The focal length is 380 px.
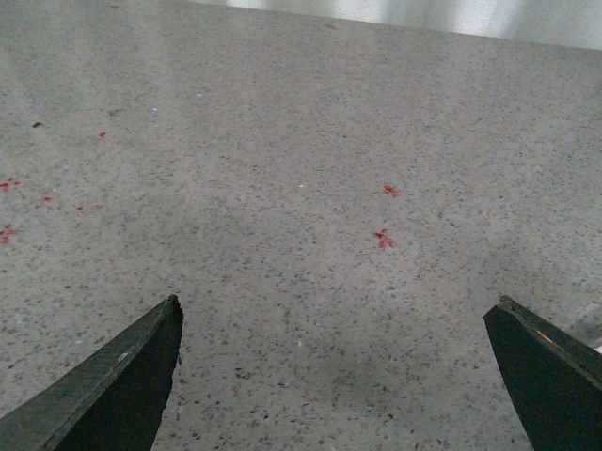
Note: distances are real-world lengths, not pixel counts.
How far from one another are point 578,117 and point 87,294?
432 millimetres

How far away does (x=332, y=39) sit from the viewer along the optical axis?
0.447m

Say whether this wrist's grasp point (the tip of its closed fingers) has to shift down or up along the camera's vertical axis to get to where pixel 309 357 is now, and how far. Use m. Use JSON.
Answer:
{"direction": "down", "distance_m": 0.046}

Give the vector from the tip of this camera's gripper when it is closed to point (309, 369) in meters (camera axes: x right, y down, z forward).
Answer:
(-0.004, 0.051, 0.093)

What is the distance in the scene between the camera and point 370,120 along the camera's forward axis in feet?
1.116

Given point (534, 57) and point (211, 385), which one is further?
point (534, 57)

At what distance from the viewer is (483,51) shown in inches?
17.14

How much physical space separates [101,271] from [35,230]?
65 mm

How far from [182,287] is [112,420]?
161mm

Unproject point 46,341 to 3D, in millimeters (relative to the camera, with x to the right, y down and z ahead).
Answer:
(-139, 61, 204)

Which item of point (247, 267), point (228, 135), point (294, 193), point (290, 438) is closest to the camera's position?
point (290, 438)

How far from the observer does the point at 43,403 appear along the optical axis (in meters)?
0.063

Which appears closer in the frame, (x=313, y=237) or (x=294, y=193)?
(x=313, y=237)

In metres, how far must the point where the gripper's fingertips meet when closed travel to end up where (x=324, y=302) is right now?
0.121

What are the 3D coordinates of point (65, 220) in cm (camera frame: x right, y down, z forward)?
(-16.4, -0.8, 26.0)

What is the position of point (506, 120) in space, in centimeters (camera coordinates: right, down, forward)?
(19.0, -10.2, 34.3)

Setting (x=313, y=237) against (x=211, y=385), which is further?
(x=313, y=237)

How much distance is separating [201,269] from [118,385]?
16.7cm

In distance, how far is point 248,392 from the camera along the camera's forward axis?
0.188 meters

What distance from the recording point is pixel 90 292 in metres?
0.223

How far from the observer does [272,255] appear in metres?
0.242

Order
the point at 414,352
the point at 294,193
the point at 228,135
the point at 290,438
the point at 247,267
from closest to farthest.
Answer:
the point at 290,438
the point at 414,352
the point at 247,267
the point at 294,193
the point at 228,135

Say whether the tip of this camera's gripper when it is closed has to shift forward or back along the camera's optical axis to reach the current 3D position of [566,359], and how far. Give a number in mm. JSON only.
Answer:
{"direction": "back", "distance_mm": 27}

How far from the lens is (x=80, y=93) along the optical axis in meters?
0.365

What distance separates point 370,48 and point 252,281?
33.7 cm

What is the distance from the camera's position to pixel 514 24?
44.3 cm

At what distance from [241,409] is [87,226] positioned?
6.47 inches
